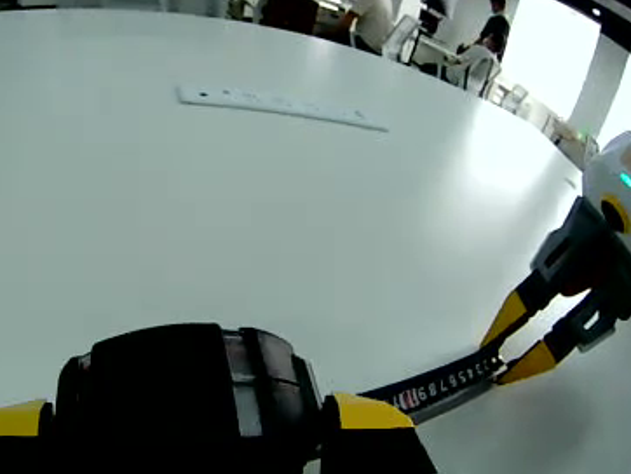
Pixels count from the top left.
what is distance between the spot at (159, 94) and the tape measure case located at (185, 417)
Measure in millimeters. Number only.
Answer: 380
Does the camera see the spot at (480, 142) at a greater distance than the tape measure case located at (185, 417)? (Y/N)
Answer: Y.
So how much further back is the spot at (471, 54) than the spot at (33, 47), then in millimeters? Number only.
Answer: 3144
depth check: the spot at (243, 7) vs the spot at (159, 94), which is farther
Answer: spot at (243, 7)
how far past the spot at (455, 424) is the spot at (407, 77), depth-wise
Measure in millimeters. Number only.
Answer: 741
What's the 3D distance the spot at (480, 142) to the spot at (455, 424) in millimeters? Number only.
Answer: 654
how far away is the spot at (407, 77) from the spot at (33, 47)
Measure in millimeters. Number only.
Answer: 885
